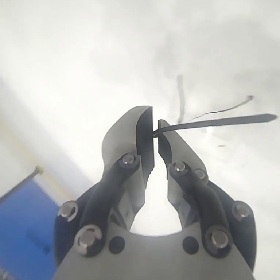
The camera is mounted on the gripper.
deeper object, the surface at (197, 0) vs the surface at (14, 263) - the surface at (14, 263)
the surface at (267, 67) range from camera - 167 mm
real distance the surface at (14, 263) to the surface at (267, 67) - 3219 mm
the surface at (49, 191) depth - 2873 mm
